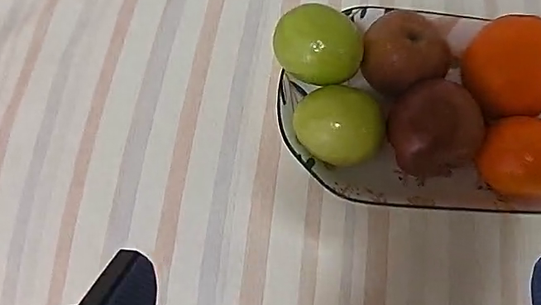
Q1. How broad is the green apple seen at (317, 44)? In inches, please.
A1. I'd estimate 2.3 inches.

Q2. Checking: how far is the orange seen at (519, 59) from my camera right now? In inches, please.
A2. 12.8 inches.

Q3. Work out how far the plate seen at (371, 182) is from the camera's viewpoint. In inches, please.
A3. Around 13.6 inches.

